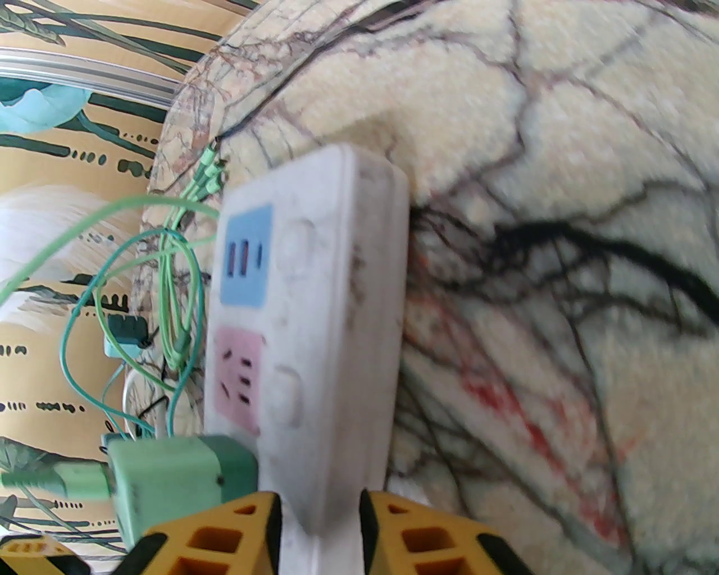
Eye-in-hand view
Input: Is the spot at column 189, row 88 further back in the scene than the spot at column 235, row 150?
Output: yes
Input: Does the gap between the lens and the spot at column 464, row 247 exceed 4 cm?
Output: yes
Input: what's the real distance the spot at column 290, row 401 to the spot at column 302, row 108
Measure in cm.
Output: 13.8
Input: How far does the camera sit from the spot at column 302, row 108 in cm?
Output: 16.9
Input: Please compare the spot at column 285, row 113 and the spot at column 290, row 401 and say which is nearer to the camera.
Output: spot at column 290, row 401
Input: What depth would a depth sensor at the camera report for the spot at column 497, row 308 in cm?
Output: 8.9
